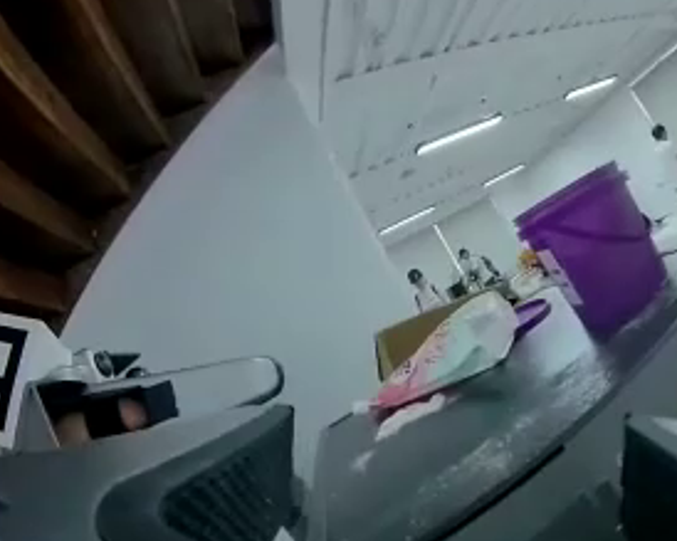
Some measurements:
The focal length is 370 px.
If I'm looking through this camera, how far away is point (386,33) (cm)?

about 221.9 cm

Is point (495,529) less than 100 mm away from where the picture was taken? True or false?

false

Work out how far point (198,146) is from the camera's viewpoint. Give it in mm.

about 1760 mm

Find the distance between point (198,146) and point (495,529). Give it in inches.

about 74.2 in

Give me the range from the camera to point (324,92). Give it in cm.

about 226.3 cm

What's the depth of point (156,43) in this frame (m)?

about 1.269 m

